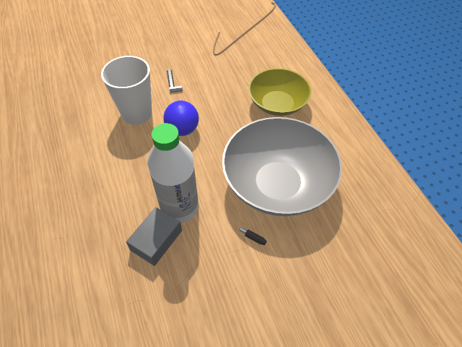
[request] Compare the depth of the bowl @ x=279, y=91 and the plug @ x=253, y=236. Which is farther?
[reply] the bowl
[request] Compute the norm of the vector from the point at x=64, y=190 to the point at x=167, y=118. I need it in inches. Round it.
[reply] approx. 7 in
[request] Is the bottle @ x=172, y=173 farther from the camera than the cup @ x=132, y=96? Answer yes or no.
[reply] no
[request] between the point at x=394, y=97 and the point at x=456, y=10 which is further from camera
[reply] the point at x=456, y=10
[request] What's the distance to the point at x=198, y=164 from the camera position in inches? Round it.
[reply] approx. 25 in
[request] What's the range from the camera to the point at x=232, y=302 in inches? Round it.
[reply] approx. 20 in
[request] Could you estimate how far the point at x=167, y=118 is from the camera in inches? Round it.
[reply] approx. 24 in
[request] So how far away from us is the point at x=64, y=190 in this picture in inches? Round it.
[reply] approx. 23 in
